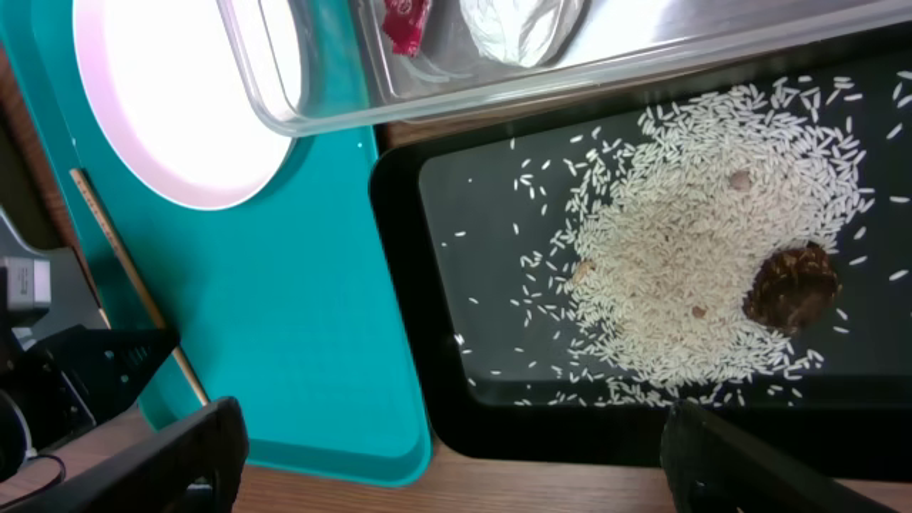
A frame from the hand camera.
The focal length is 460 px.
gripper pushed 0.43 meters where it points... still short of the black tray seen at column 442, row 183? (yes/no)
No
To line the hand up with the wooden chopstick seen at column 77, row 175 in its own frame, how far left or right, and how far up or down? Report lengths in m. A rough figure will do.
Left by 0.31 meters / down by 0.03 meters
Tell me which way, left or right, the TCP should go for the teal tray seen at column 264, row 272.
Left
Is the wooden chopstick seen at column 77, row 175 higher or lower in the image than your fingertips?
Higher
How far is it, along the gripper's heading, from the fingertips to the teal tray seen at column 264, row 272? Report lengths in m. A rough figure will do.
About 0.23 meters
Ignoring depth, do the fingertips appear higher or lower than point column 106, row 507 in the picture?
Higher
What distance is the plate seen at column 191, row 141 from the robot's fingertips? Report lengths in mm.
About 319 millimeters
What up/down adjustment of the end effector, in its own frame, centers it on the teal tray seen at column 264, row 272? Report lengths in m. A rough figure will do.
Down by 0.08 meters
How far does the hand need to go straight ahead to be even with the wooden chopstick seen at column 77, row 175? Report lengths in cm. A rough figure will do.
About 30 centimeters
